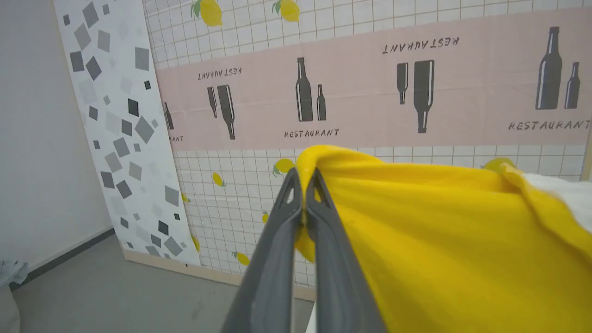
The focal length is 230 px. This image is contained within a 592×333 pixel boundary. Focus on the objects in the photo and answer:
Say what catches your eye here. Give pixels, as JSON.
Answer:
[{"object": "yellow cloth", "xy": [439, 241]}]

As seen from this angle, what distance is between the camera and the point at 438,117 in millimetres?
595

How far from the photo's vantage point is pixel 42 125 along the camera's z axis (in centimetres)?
114.6

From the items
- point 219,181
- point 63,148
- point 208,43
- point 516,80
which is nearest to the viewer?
point 516,80

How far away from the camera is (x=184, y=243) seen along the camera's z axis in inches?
40.19

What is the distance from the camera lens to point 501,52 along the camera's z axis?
519 mm

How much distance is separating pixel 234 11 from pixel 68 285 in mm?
1516

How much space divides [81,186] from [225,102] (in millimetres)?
1256

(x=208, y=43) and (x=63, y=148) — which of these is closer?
(x=208, y=43)

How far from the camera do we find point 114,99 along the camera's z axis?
36.07 inches

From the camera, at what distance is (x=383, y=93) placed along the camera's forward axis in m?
0.622

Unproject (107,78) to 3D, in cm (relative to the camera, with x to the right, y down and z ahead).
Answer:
(-76.3, -32.4, 89.7)

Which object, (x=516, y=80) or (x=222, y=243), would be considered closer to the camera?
(x=516, y=80)

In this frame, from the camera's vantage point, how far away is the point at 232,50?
0.717 meters

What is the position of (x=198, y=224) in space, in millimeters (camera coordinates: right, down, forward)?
(-413, 285, 966)

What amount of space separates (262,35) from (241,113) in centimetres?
24.9

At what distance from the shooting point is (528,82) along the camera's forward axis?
1.695ft

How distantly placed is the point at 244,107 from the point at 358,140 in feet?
1.258
